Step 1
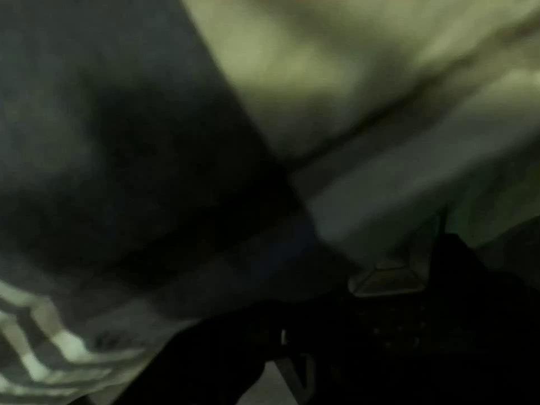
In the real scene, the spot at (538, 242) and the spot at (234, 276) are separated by 18 centimeters, point to point.
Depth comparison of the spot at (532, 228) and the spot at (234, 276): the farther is the spot at (532, 228).
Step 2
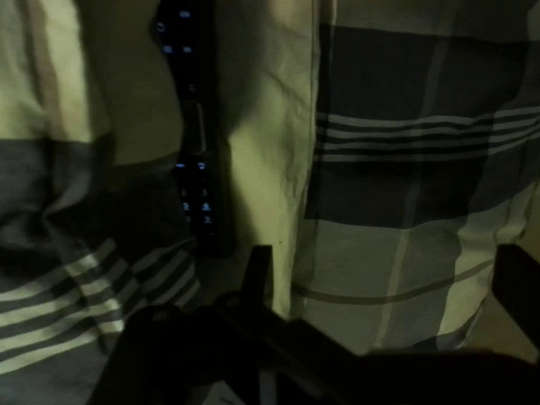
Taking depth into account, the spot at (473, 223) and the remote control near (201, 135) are 26 centimeters apart.
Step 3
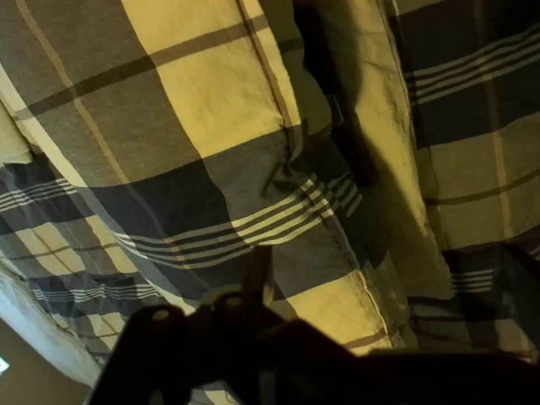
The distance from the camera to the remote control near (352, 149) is 44 centimeters.
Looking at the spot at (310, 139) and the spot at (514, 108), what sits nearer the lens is the spot at (310, 139).
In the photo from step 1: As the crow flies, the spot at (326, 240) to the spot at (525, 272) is 16 centimeters.
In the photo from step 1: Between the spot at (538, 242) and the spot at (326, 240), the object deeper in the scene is the spot at (538, 242).
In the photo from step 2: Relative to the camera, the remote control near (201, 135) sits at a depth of 26 centimeters.
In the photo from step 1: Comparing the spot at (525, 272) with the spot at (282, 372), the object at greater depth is the spot at (282, 372).
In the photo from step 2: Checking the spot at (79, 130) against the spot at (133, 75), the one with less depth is the spot at (79, 130).
